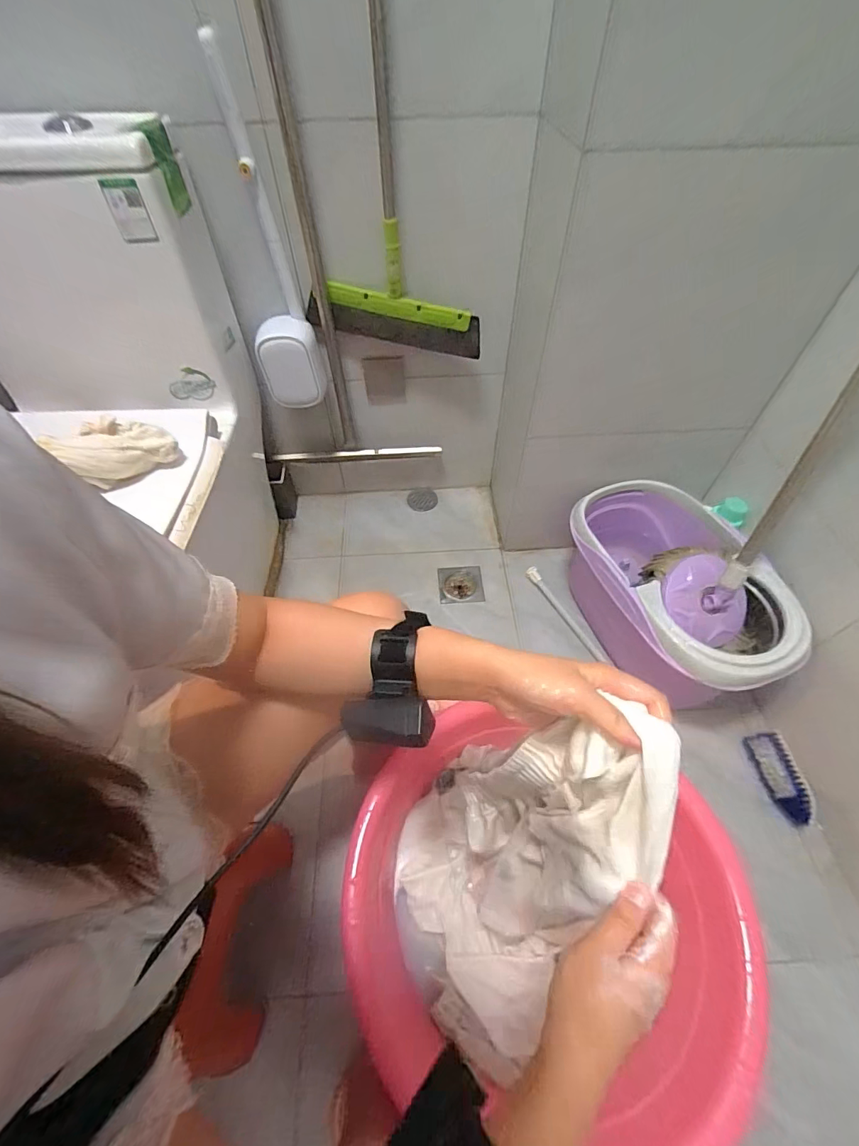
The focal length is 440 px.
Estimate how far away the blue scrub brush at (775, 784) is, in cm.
72.1
